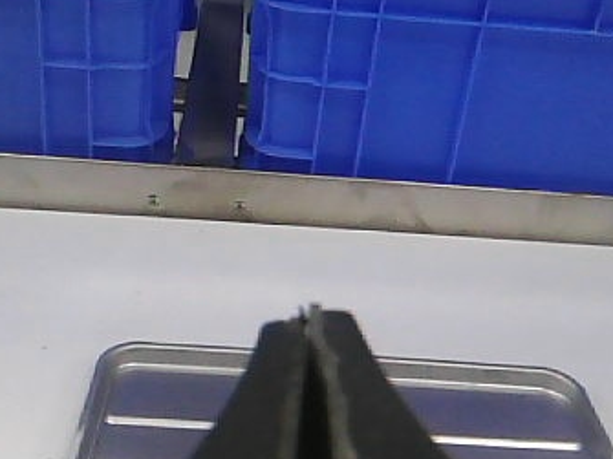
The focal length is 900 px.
1. How much farther forward along the tool axis is the tray at (520, 428) than the fingertips in metres?
~0.257 m
2. Please report the left/right offset of the tray at (520, 428) from the gripper. (Unit: metres)
right by 0.103 m
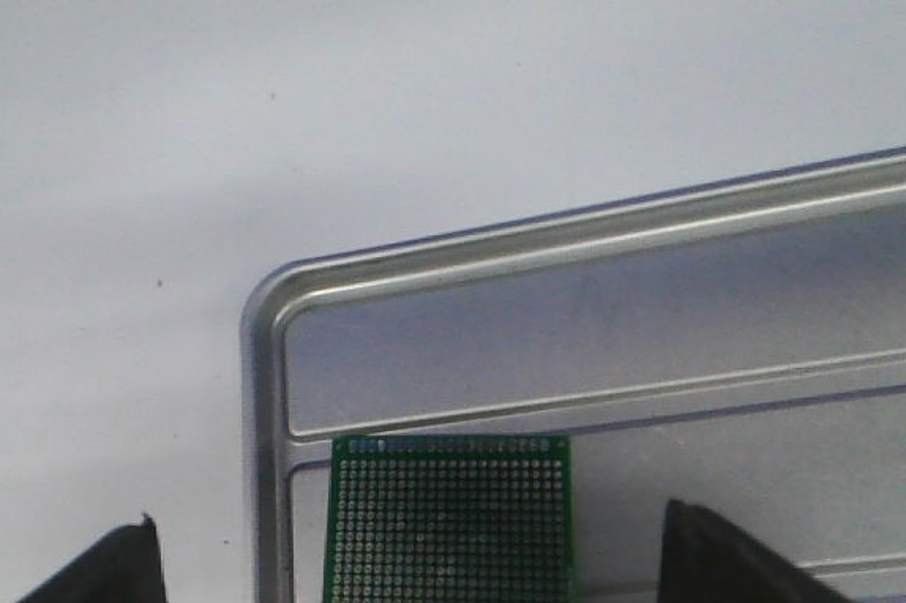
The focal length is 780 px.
3. How much farther forward along the tool axis is the tray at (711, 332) than the fingertips in metres?
~0.087 m
4. Please report the left/right offset of the tray from the gripper. (Unit: metres)
right by 0.074 m
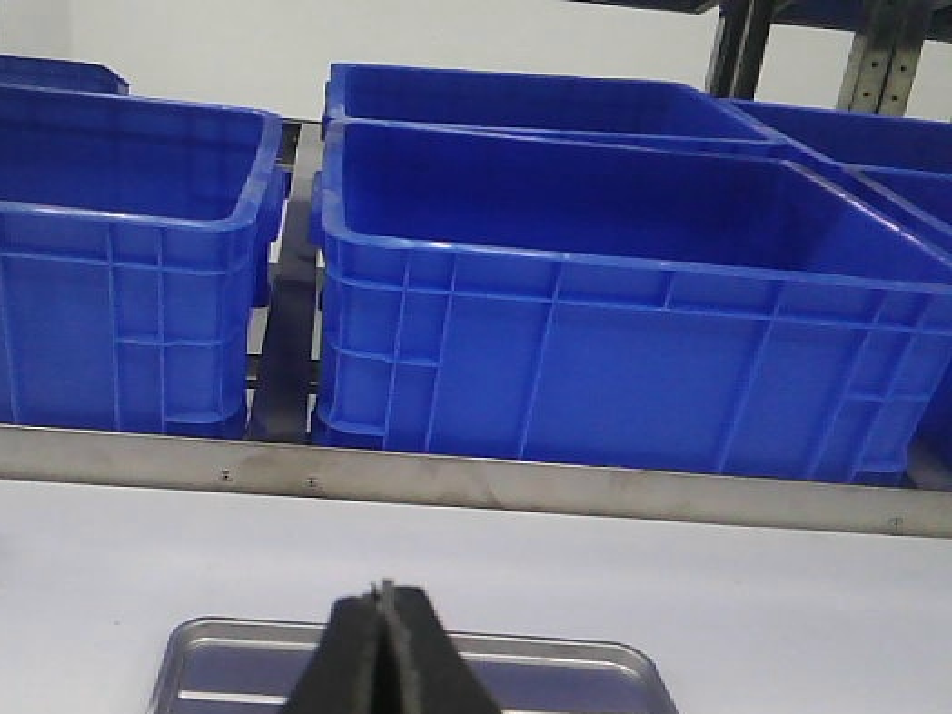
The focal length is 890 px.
5. How much farther forward along the tool axis is the tray at (591, 704) than the fingertips in metres?
~0.256 m
6. Please report the left/right offset of the tray at (591, 704) from the gripper. (Unit: metres)
right by 0.103 m
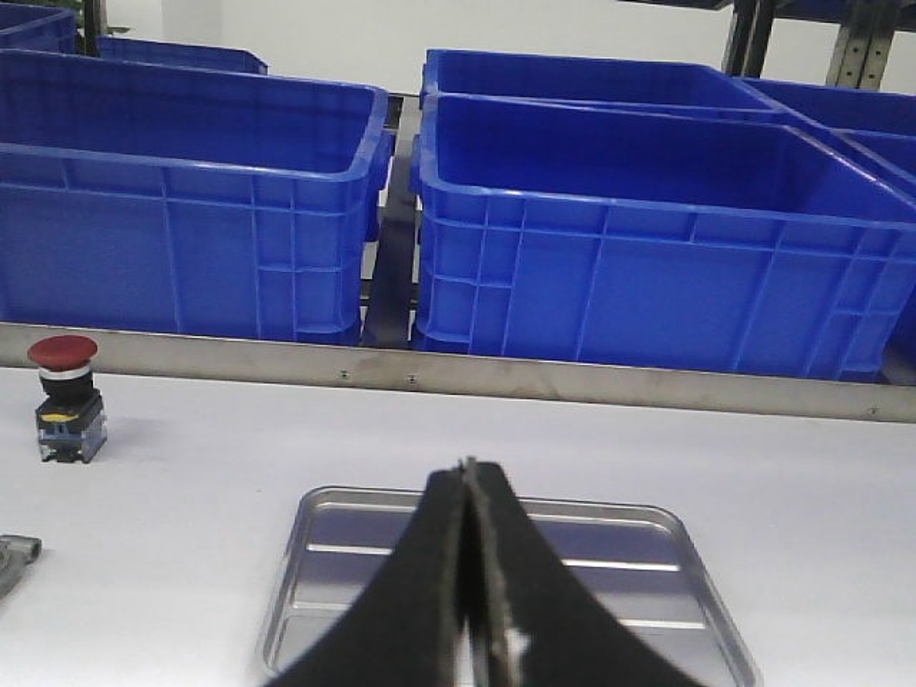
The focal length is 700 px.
7. How much farther forward along the tool axis is the tray at (634, 554) than the fingertips in metres?
~0.256 m
8. Please report the left/right offset of the tray at (634, 554) from the gripper. (Unit: metres)
right by 0.104 m
